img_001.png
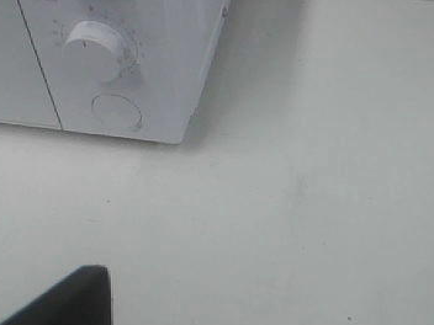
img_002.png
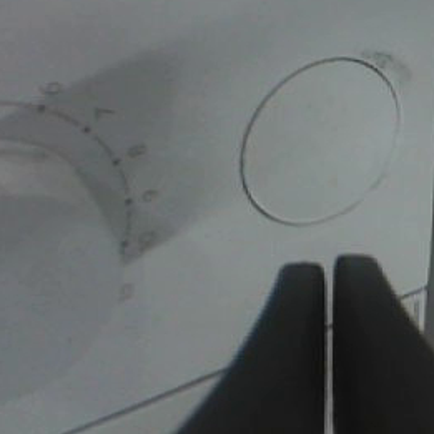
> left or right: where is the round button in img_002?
right
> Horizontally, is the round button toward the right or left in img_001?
left
